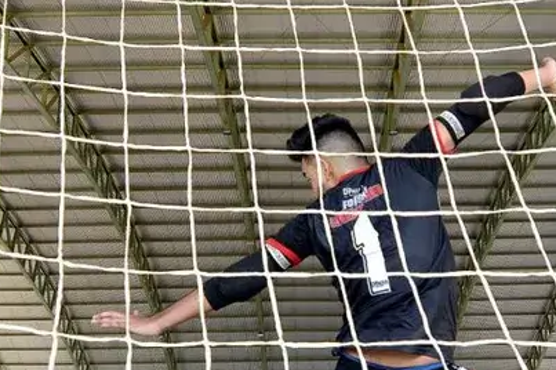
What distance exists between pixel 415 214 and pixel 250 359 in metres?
22.9

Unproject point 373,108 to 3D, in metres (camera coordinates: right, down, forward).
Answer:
(1.93, -1.57, 17.07)

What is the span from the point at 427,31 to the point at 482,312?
12209 mm

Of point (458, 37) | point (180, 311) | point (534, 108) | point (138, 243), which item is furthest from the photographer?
point (138, 243)

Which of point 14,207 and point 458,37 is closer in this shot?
point 458,37

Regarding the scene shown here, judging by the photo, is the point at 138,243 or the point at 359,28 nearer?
the point at 359,28

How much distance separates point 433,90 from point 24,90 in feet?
26.2

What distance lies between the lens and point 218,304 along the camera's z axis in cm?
301

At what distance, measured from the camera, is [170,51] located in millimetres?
14521

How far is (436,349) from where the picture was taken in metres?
2.61

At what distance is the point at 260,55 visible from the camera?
15.5 meters

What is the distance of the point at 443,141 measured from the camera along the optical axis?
298 centimetres

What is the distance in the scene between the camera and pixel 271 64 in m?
15.3

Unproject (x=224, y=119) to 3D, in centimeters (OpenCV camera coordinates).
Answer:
(-110, -132, 1650)

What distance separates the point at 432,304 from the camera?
2786 millimetres

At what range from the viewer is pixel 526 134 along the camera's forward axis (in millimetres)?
18215

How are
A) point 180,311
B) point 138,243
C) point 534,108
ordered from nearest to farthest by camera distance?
point 180,311, point 534,108, point 138,243

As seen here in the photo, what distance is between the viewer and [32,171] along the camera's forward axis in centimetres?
1853

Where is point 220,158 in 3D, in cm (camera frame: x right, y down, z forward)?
(-134, -61, 1866)

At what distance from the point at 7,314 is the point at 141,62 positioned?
1168cm

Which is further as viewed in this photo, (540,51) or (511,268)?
(511,268)

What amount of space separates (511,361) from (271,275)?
24916 millimetres

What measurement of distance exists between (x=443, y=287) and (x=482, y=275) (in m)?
0.27
